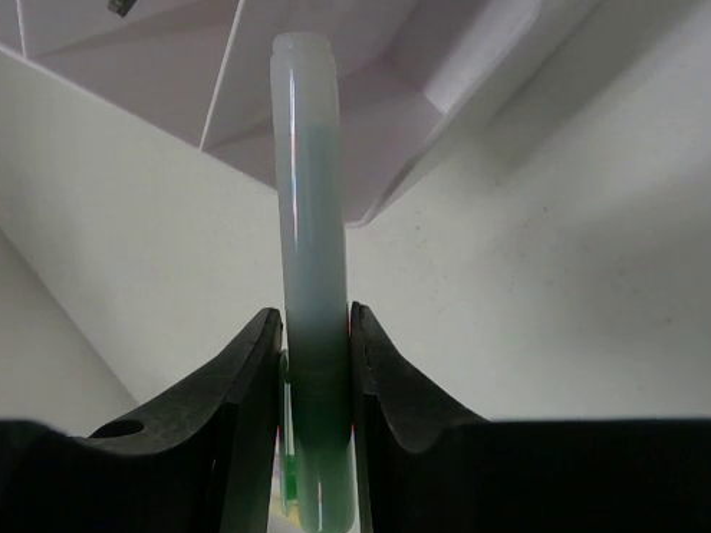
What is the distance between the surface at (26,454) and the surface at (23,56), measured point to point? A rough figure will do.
16 centimetres.
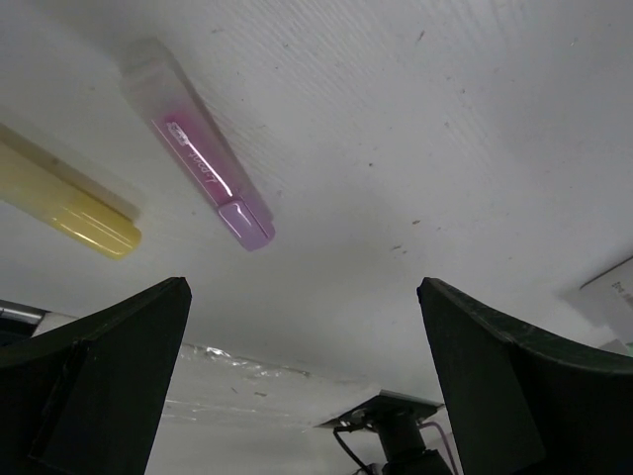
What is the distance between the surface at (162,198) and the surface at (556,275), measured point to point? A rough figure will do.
39 centimetres.
